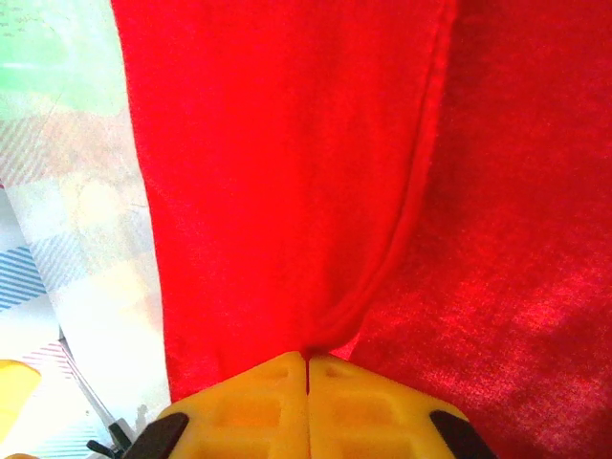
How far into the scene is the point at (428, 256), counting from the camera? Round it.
about 7 centimeters

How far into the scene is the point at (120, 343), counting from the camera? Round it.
about 30 centimeters

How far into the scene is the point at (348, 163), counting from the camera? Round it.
about 8 centimeters

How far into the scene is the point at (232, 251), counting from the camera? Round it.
about 12 centimeters

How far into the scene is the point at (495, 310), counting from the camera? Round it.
about 7 centimeters

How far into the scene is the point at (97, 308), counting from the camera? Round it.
about 32 centimeters

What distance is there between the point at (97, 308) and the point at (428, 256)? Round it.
about 33 centimeters

